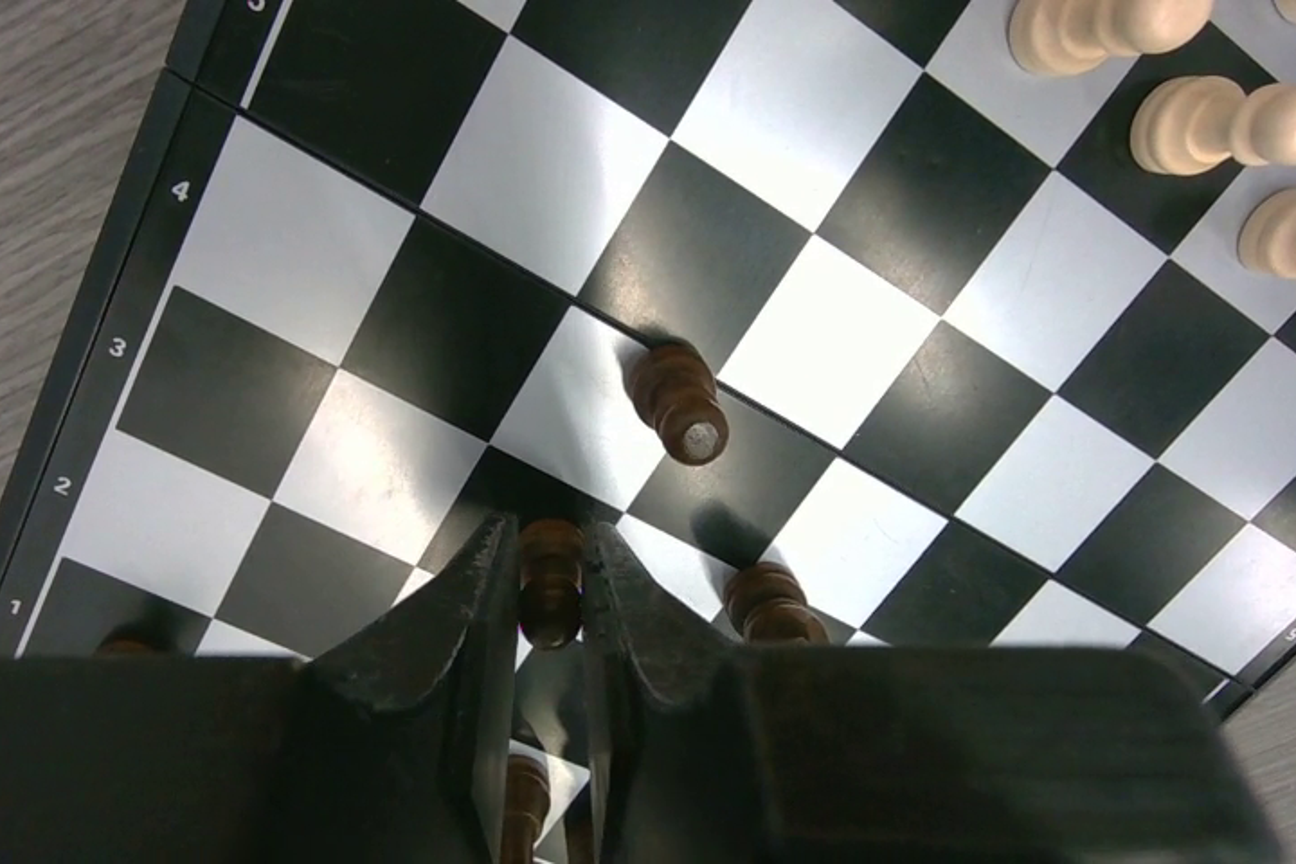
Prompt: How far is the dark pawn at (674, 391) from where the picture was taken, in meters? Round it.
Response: 0.13 m

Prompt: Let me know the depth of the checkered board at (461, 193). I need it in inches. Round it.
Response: 5 in

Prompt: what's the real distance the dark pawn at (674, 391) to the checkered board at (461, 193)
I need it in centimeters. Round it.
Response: 5 cm

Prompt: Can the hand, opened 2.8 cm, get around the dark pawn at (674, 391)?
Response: yes

